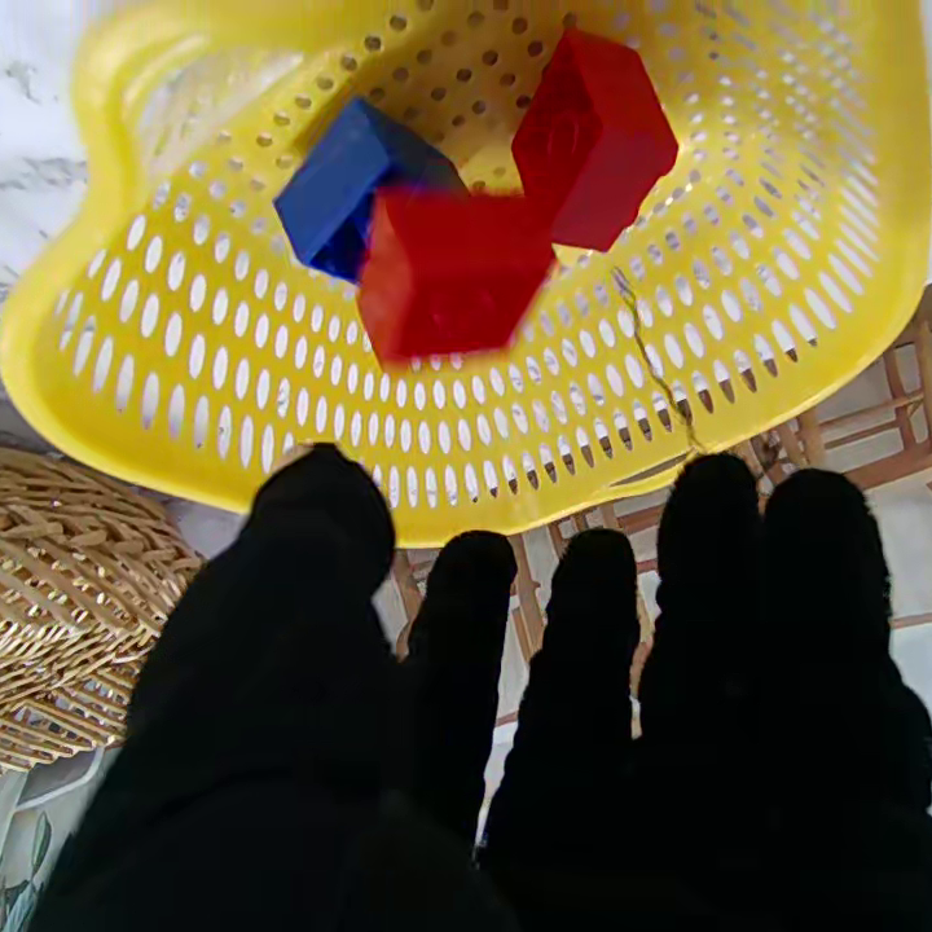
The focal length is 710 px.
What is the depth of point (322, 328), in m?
0.20
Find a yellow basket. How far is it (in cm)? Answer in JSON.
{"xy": [185, 357], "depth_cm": 16.3}
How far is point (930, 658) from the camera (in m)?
0.56
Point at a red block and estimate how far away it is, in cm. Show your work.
Location: (594, 146)
Edges: (554, 239), (638, 53)
Size in the image = sqrt((638 - 554)^2 + (239 - 53)^2) = 204 px
Physical size: about 4.3 cm
Distance = focal length * physical size / size in the image = 710 * 4.3 / 204 = 15.0 cm
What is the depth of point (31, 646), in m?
0.37
